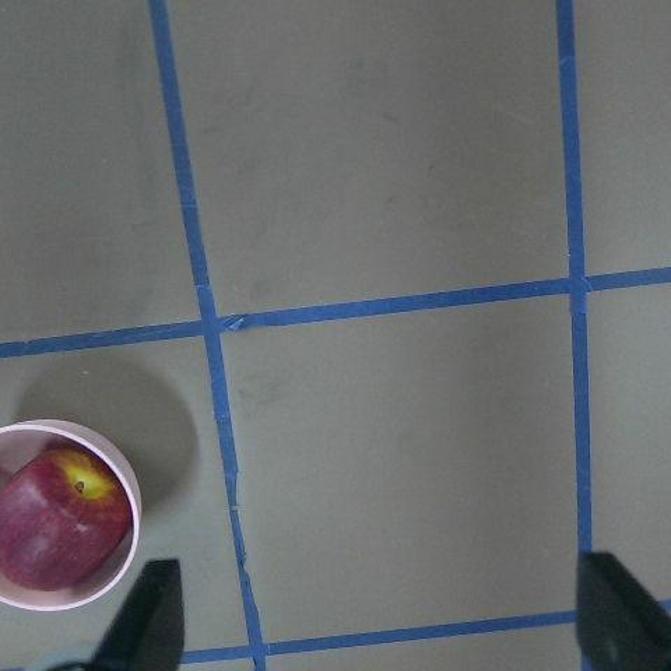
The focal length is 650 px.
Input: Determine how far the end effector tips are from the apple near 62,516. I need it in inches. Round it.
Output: Roughly 11in
